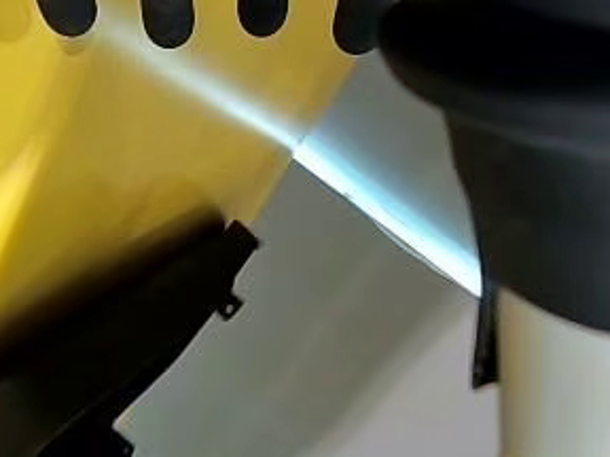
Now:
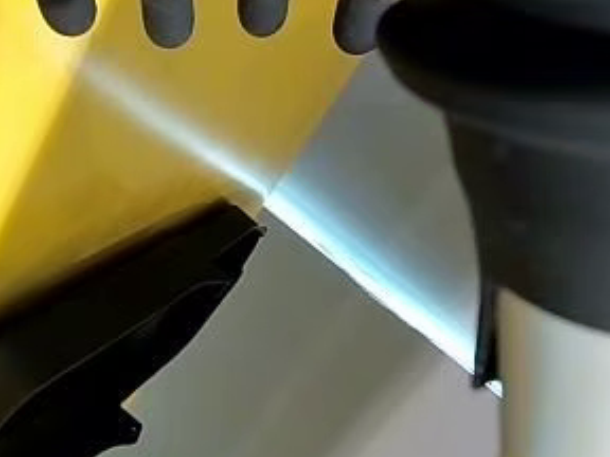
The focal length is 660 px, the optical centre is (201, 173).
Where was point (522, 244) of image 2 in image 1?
on the gripper
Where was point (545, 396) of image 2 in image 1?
on the gripper
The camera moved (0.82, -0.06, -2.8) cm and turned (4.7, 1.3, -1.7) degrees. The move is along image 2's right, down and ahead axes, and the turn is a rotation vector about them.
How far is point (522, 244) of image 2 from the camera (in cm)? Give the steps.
Same point in image 1: it moves with the camera, so can't triangulate
Estimated depth ≈ 6.1 cm
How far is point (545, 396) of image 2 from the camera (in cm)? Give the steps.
Same point in image 1: it moves with the camera, so can't triangulate
Estimated depth ≈ 6.7 cm
